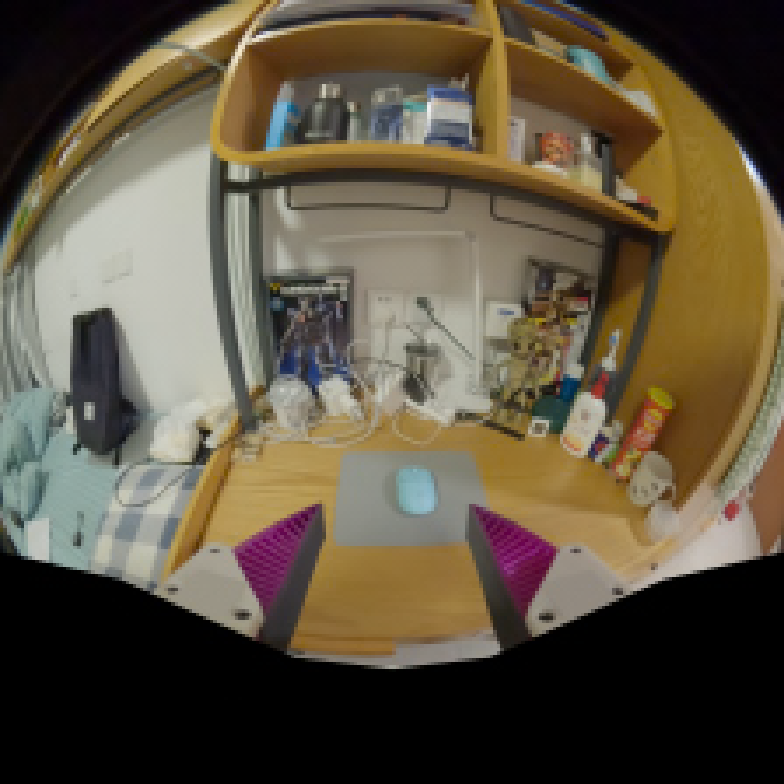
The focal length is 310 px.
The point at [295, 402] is 71 mm above the work surface.
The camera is 441 mm above the work surface.
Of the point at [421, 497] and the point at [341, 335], the point at [341, 335] is higher.
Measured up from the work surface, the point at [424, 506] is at 26 mm.
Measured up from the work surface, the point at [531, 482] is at 0 mm.
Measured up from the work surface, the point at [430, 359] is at 121 mm.
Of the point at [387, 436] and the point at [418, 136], the point at [418, 136] is higher.
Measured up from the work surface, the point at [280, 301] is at 249 mm.
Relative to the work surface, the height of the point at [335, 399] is 41 mm.
